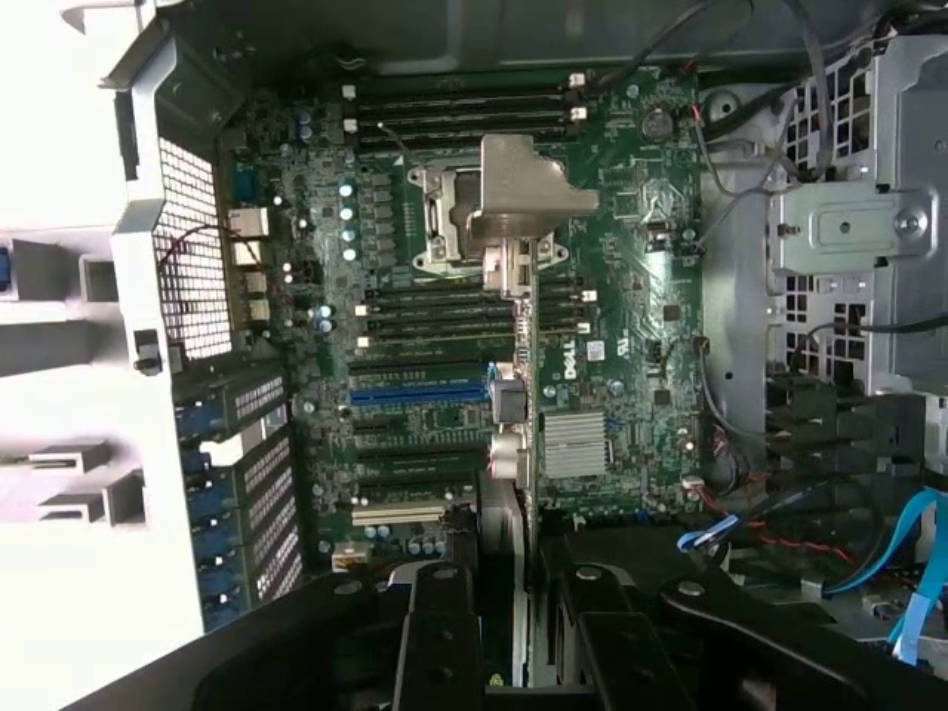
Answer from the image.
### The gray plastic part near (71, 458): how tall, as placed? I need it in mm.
29

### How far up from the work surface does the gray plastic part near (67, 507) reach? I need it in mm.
29

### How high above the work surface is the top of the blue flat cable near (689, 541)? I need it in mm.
110

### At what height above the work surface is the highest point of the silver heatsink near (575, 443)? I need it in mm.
20

